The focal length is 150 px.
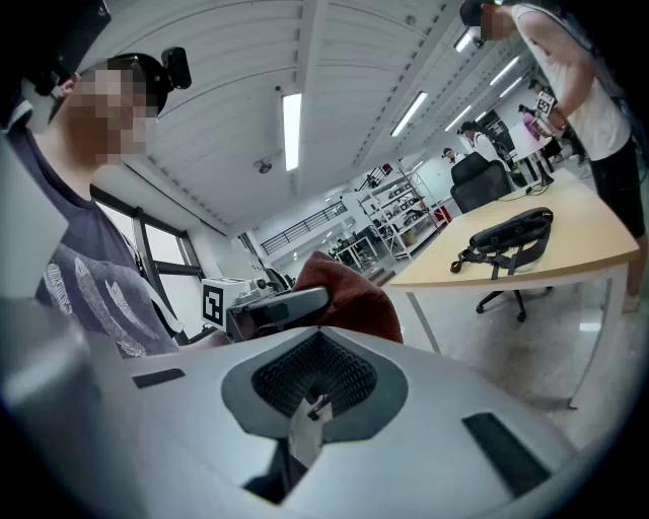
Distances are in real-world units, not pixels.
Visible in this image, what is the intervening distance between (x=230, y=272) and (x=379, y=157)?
4747mm

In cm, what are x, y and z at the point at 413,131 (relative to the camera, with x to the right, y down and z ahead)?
(262.1, -356.7, 334.2)

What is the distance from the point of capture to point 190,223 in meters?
1.830

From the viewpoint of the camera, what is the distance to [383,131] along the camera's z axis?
2.579m

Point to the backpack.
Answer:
[513, 232]

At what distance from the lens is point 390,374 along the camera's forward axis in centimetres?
5.2

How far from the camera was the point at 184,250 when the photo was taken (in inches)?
70.10

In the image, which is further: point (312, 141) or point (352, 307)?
point (312, 141)

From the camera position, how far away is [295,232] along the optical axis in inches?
167.57

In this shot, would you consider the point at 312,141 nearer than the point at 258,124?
No

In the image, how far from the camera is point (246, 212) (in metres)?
3.117

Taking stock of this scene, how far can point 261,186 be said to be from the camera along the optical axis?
8.602ft

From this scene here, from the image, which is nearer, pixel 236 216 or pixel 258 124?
pixel 258 124

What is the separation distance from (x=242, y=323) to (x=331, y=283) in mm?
126

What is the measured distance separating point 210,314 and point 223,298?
1.67 inches

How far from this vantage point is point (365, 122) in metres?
2.352

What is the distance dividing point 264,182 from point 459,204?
114.53 inches

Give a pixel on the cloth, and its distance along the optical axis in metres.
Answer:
[356,299], 0.170 metres

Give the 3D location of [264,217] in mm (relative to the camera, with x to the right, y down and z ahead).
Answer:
(-1373, -862, 3411)
